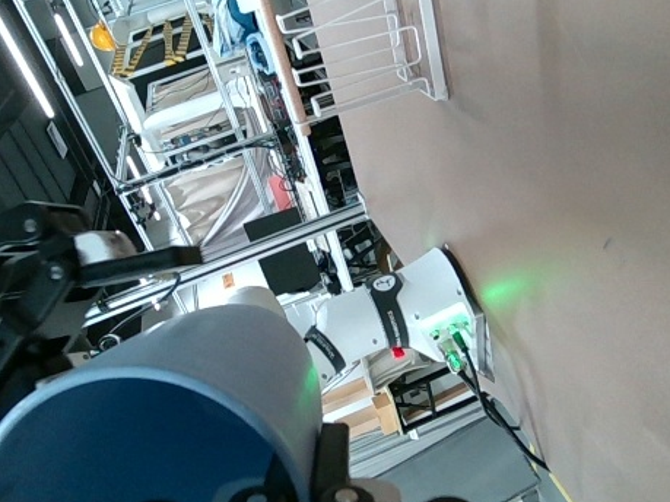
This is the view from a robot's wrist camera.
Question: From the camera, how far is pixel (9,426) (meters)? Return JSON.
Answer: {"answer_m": 0.129}

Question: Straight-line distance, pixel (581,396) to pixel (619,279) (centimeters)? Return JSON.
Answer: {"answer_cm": 23.4}

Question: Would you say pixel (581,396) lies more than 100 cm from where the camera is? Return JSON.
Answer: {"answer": false}

